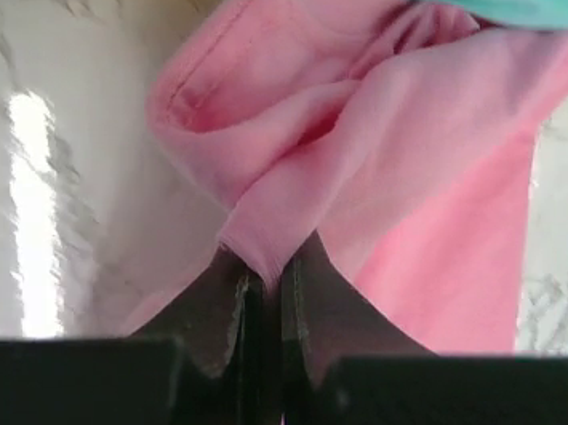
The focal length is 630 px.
- Out of point (x=327, y=72) and point (x=538, y=18), which one is the farther away?
- point (x=538, y=18)
- What's the distance between point (x=472, y=24) and point (x=293, y=203)?
- 12.4cm
- How far do you reckon point (x=242, y=24) is from point (x=327, y=72)?
- 2.6cm
- Point (x=293, y=203) further away than point (x=242, y=24)? Return a boolean.
- false
- Camera-to-point (x=472, y=24) range?
- 20.8cm
- camera to point (x=26, y=321) distance pls
- 28.1cm
- What distance is point (x=36, y=302) from the camera at?
- 27.9cm
- What is the direct line distance between point (x=36, y=302) and point (x=26, y=321)?
- 1.0cm
